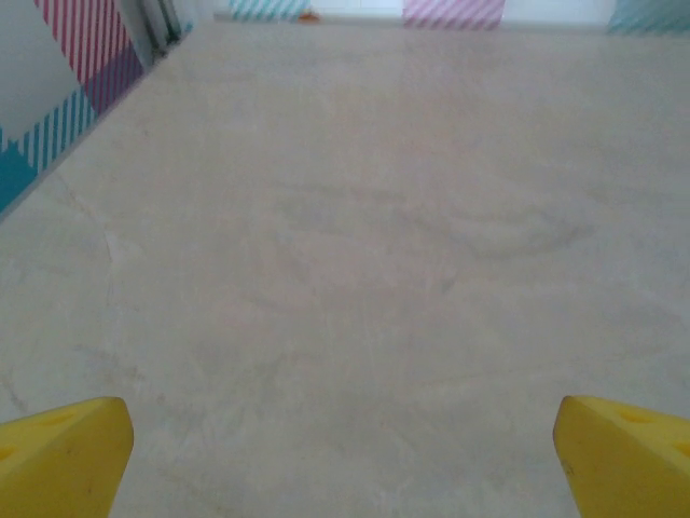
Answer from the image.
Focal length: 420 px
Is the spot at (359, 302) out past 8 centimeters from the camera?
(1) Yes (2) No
(1)
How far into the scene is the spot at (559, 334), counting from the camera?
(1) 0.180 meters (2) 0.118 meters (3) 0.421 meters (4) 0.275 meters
(1)
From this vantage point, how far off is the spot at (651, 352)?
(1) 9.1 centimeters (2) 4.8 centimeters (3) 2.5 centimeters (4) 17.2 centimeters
(4)
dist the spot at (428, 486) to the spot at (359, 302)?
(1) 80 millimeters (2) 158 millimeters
(1)
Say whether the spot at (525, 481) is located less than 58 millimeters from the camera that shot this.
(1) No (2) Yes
(1)
